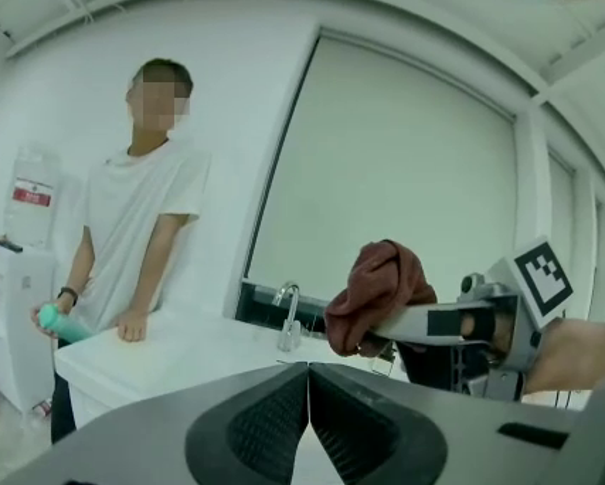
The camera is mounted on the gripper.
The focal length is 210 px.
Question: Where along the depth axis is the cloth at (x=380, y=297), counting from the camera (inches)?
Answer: 6.0 inches

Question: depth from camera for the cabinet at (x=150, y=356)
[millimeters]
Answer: 434 millimeters

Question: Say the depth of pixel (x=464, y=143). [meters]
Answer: 1.079 meters

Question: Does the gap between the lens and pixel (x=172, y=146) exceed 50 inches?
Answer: nope

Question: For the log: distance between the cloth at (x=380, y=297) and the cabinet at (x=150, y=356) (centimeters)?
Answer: 58.3 centimeters

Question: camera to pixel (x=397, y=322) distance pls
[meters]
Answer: 0.159 meters

